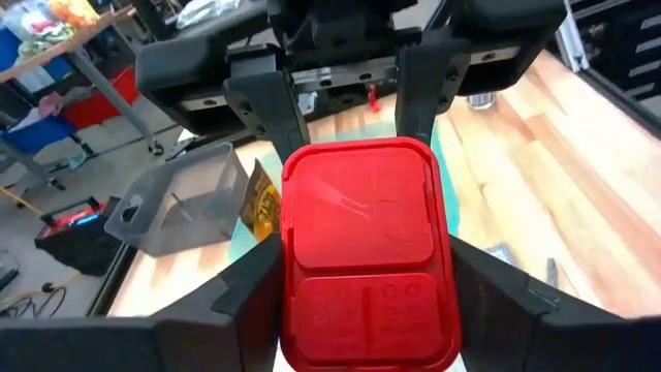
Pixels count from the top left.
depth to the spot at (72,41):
90.8 inches.
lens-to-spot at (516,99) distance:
18.8 inches.
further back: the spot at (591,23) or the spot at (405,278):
The spot at (591,23).
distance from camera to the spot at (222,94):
6.4 inches.
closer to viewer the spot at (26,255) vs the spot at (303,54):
The spot at (303,54).
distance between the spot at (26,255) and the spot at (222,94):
130.8 inches.
